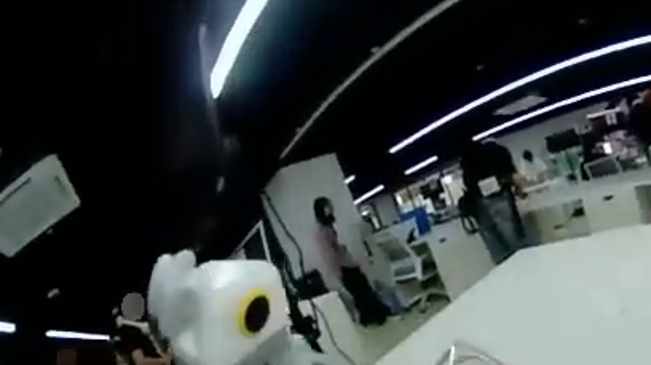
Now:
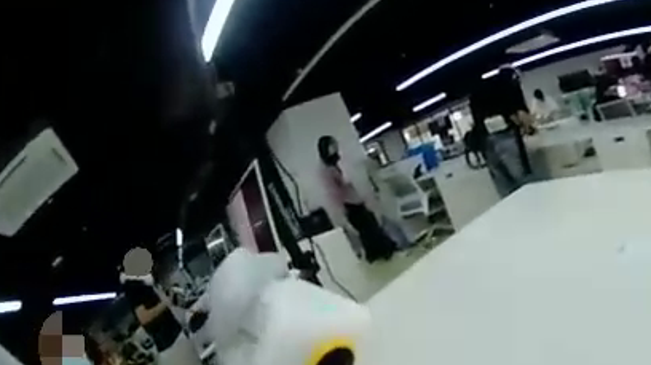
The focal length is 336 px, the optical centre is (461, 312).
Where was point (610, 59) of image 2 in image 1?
[595, 117]
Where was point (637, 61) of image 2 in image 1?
[621, 117]
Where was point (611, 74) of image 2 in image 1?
[597, 131]
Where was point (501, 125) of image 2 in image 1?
[494, 187]
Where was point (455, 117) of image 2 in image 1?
[446, 180]
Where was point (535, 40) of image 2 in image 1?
[523, 101]
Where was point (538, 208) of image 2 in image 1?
[533, 271]
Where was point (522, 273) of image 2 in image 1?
[523, 339]
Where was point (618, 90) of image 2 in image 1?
[604, 147]
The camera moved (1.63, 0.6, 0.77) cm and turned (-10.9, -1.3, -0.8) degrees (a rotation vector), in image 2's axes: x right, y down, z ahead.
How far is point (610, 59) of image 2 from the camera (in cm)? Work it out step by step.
In image 1: (595, 117)
Lens distortion: too large to triangulate
Estimated depth ≈ 321.2 cm
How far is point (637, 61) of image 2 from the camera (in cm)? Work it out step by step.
In image 1: (621, 117)
Lens distortion: too large to triangulate
Estimated depth ≈ 294.3 cm
